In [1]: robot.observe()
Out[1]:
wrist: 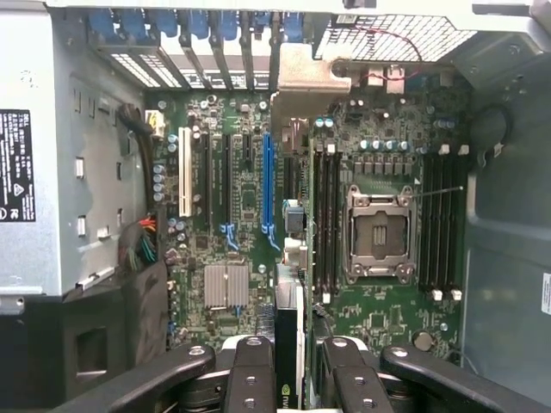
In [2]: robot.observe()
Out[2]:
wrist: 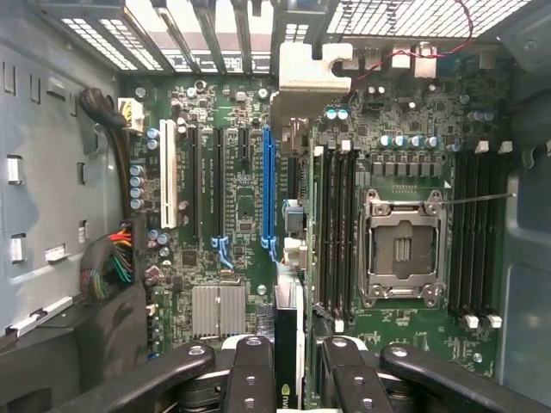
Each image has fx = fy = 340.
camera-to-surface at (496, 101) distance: 28.6 centimeters.
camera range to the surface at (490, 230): 28.9 centimeters.
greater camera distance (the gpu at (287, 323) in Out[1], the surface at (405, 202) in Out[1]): The surface at (405, 202) in Out[1].
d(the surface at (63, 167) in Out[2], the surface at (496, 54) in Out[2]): 32.0 centimeters.
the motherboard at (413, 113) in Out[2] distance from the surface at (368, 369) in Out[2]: 25.0 centimeters.
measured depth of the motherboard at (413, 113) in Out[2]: 28.5 centimeters.
